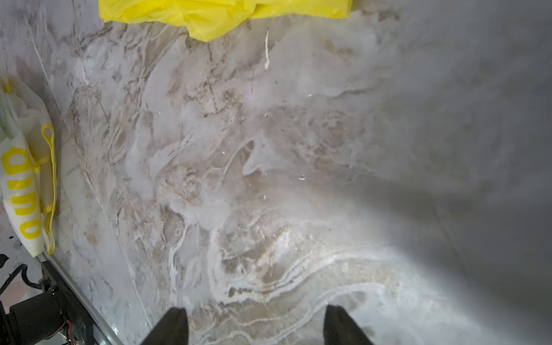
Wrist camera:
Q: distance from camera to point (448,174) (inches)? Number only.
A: 4.2
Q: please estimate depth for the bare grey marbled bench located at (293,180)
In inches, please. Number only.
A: 5.7
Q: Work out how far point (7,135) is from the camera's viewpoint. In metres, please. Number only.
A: 0.295
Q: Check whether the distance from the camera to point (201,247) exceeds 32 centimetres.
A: No.
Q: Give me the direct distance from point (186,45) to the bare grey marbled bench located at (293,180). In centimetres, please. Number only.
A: 11.8
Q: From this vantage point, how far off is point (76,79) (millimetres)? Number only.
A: 294
